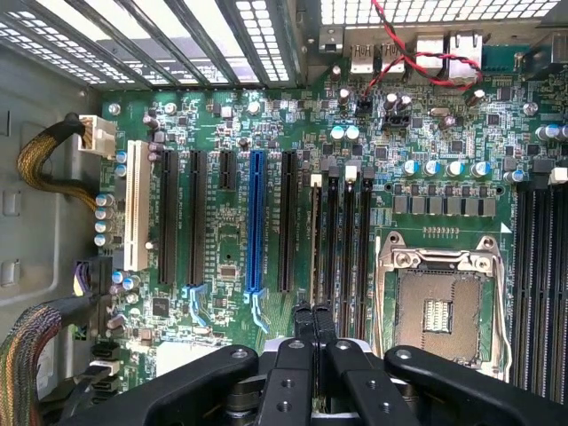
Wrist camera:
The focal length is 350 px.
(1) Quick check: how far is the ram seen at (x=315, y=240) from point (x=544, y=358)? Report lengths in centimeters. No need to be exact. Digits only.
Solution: 15
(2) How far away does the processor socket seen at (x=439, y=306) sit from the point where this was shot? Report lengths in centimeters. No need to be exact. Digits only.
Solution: 22
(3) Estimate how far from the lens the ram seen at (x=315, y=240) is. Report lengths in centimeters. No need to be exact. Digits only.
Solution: 23
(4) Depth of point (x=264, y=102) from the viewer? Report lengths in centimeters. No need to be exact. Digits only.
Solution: 23
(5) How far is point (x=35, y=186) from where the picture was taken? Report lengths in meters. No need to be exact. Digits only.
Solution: 0.19
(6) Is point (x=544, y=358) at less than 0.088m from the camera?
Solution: No.
